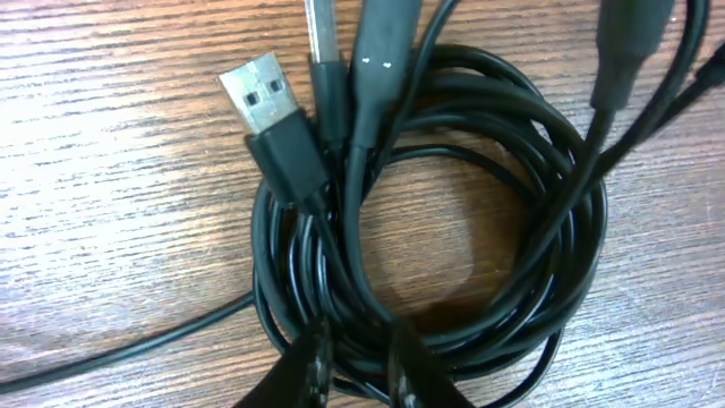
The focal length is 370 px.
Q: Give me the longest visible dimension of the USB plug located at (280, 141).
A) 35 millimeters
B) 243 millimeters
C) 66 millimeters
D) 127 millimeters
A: A
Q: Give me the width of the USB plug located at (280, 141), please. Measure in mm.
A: 13 millimeters.
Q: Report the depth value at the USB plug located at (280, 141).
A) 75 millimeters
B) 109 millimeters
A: A
